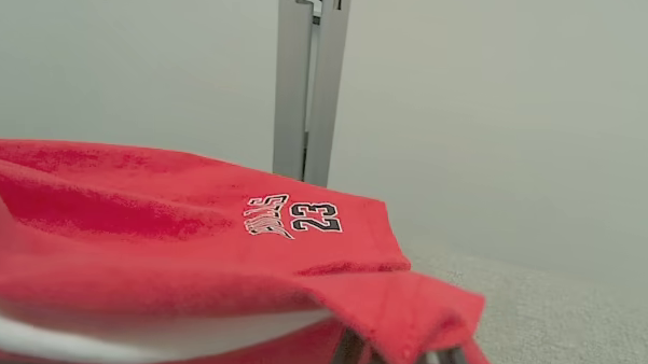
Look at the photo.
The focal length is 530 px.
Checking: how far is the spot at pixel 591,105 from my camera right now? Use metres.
0.58 m

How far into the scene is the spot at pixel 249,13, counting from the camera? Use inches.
25 in

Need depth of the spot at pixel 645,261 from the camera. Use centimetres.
63 cm

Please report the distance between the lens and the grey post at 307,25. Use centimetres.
64 cm

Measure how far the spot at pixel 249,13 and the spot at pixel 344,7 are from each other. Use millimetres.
110 mm

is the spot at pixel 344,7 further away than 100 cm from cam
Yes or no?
no

